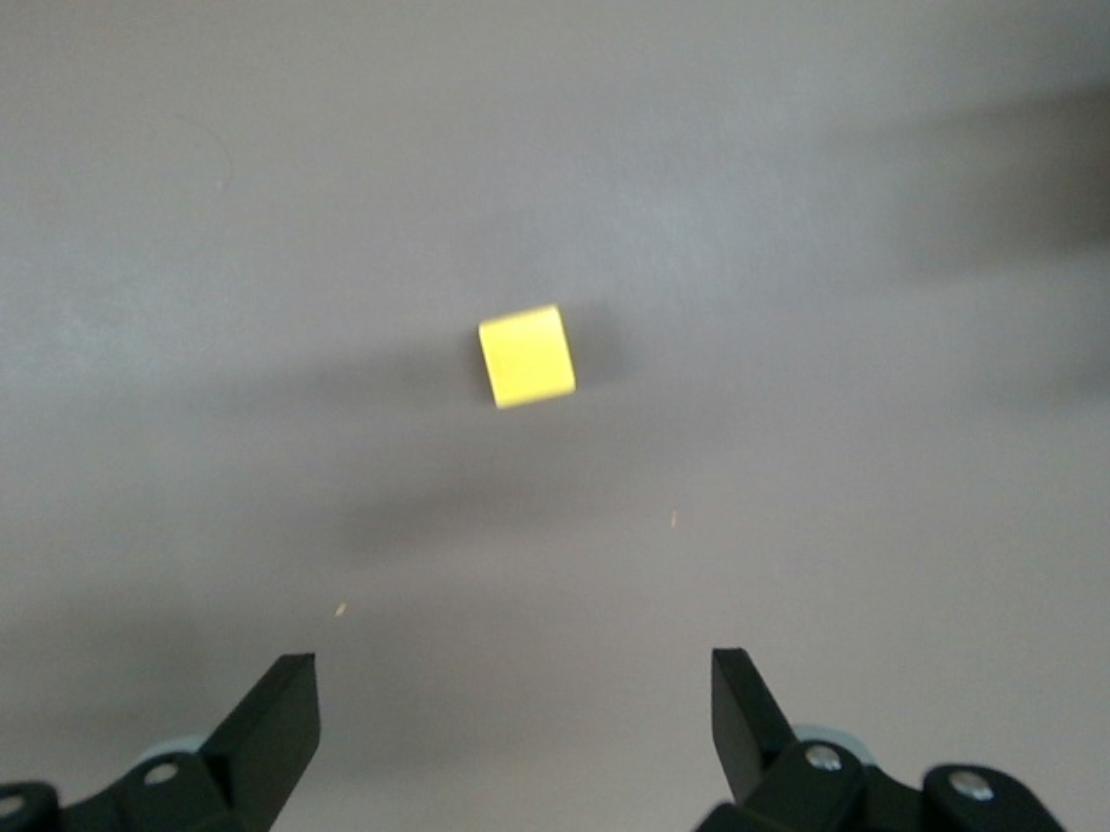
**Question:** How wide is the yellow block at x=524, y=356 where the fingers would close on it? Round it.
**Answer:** 5 cm

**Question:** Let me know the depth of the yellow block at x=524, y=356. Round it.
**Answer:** 40 cm

